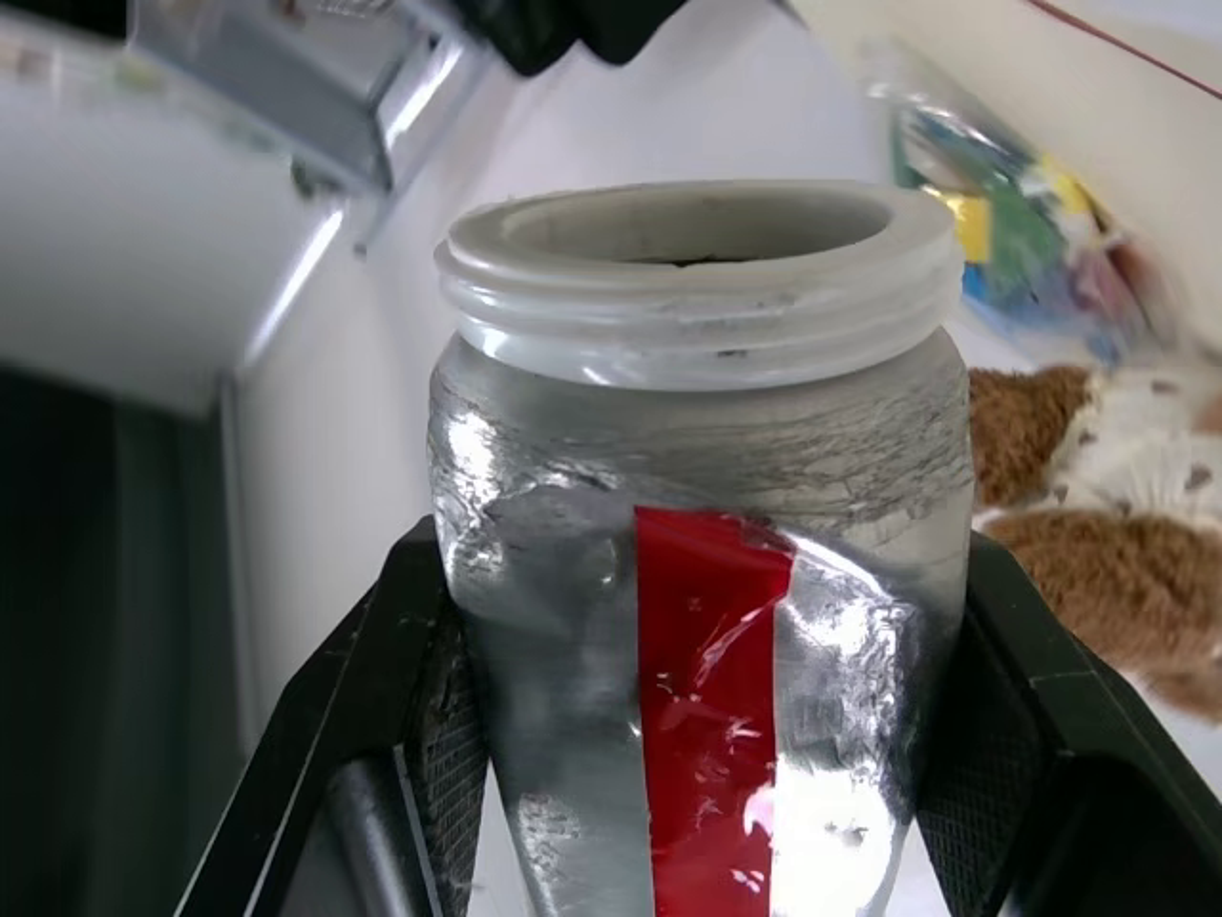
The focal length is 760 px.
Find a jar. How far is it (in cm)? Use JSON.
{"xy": [705, 572], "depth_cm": 5.8}
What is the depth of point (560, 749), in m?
0.068
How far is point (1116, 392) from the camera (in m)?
0.284
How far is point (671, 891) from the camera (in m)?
0.073
